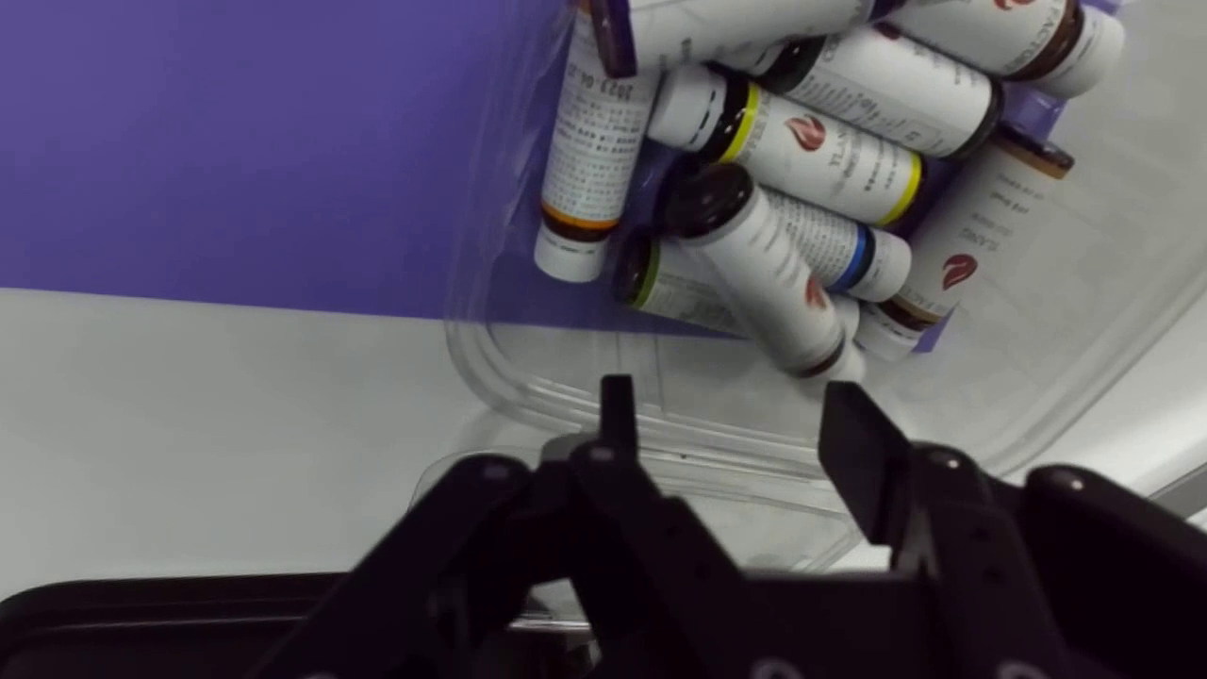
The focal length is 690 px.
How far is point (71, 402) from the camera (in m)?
0.247
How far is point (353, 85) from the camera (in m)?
0.188
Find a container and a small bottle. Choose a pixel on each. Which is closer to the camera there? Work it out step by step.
Container: pixel (1058, 322), depth: about 25.9 cm
Small bottle: pixel (986, 213), depth: about 20.2 cm
Compare the depths: 20.2 < 25.9
Closer to the camera: small bottle
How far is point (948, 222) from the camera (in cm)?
20.8
